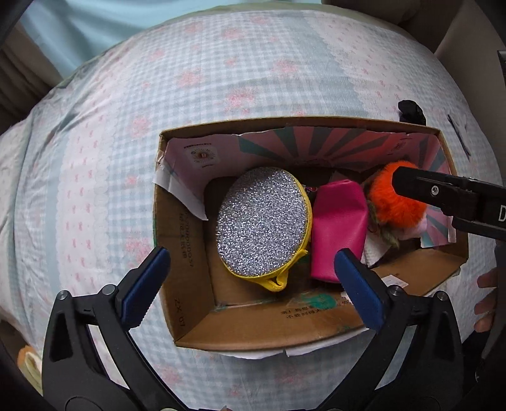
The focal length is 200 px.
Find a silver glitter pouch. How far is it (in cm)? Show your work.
Pixel: (264, 214)
Edge pixels: (243, 278), (288, 172)
Span in pixels = √((288 - 243)² + (278 - 172)²) = 115 px
True span ≈ 10.6 cm
Distance = focal length · true span / span in pixels = 200 · 10.6 / 115 = 18.4 cm
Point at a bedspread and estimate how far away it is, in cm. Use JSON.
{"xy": [385, 67], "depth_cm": 29.2}
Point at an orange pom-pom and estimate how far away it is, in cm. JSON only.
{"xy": [401, 211], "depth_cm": 15.3}
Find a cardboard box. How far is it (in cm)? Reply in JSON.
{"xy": [213, 310], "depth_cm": 17.9}
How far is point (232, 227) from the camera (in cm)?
18.3
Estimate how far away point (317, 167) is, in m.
0.23
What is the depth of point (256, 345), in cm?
10.7
